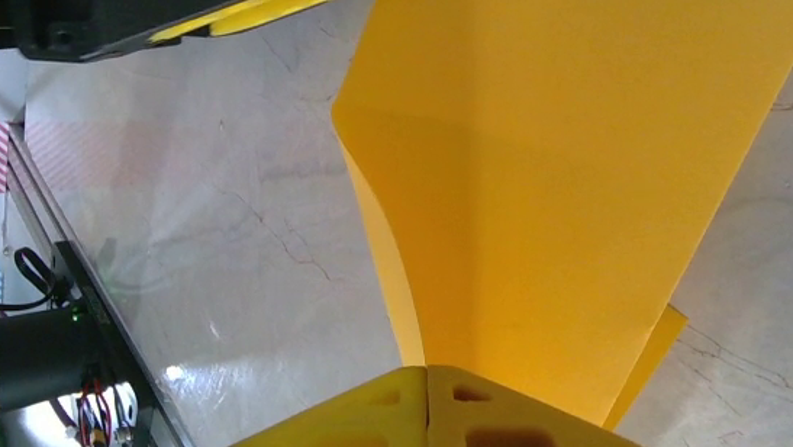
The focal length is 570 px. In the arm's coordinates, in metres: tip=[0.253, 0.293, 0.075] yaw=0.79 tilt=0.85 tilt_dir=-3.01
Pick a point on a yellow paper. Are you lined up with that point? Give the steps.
Yellow paper: pixel (600, 5)
Spot straight below the gripper: (572, 340)
Error right in the image ≈ 0.010 m
Error up in the image ≈ 0.074 m
Image right, in the arm's axes = (cos(yaw), sin(yaw)) = (cos(0.79), sin(0.79)) = (0.704, 0.710)
Image up, in the arm's axes = (-sin(yaw), cos(yaw)) = (-0.710, 0.704)
Move = error right × image right + error up × image up = 0.010 × (0.704, 0.710) + 0.074 × (-0.710, 0.704) = (-0.045, 0.059) m
New position = tip + move = (0.253, 0.293) + (-0.045, 0.059) = (0.208, 0.352) m
Distance to move = √((-0.045)² + 0.059²) = 0.074 m
Lined up (within 0.02 m)? 0.074 ≥ 0.02, so no
